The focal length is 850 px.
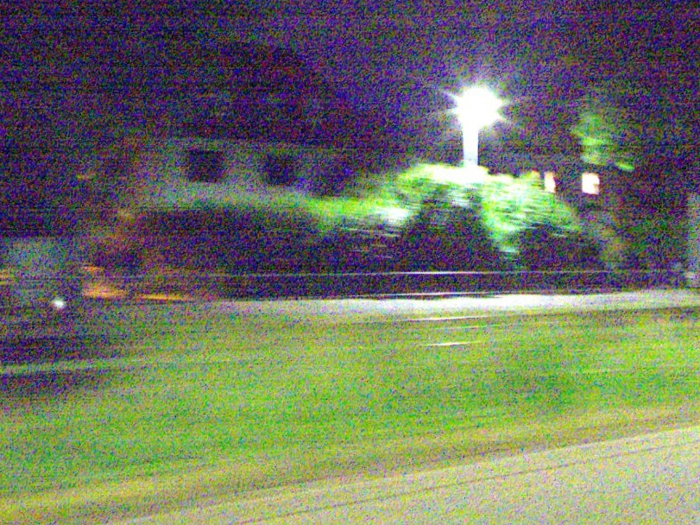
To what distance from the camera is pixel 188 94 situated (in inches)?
615

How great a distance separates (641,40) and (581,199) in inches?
966

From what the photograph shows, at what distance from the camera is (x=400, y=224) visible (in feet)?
90.4

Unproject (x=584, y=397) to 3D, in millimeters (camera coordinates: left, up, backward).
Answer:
(-1865, -1053, -7407)

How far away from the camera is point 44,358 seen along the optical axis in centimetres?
976

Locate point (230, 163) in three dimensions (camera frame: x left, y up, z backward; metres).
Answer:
(5.09, 4.03, -35.47)

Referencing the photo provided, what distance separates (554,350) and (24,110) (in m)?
16.8

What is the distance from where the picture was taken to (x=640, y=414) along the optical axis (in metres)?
7.15

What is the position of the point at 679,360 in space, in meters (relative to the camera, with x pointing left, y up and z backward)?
(-2.98, -0.86, -8.52)

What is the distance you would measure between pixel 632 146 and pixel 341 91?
787 inches

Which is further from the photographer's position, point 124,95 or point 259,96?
point 259,96

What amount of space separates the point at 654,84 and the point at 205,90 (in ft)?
43.6

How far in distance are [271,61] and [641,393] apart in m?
35.2

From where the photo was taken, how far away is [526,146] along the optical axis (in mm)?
47241

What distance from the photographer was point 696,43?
27.0 m

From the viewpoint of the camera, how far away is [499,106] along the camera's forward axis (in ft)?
166

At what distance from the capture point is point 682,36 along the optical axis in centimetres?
2500

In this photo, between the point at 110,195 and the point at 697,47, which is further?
the point at 697,47

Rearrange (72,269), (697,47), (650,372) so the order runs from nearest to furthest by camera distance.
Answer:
(650,372)
(72,269)
(697,47)

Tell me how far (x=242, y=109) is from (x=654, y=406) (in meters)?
31.3

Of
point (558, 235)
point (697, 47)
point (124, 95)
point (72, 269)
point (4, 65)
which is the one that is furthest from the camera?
point (558, 235)

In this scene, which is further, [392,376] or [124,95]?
[124,95]

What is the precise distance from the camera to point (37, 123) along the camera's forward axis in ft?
77.3
